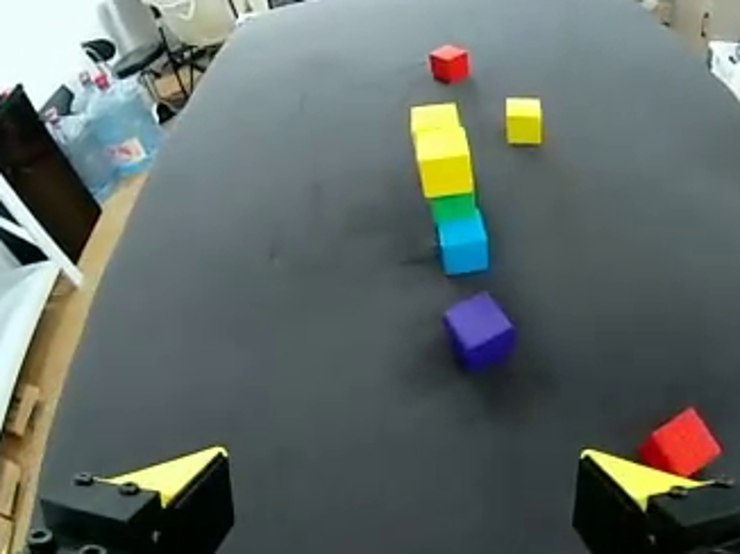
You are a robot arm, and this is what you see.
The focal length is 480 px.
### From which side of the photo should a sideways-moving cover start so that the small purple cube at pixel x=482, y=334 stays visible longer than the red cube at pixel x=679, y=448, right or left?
Right.

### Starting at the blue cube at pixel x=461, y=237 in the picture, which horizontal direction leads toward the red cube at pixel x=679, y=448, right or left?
Right.

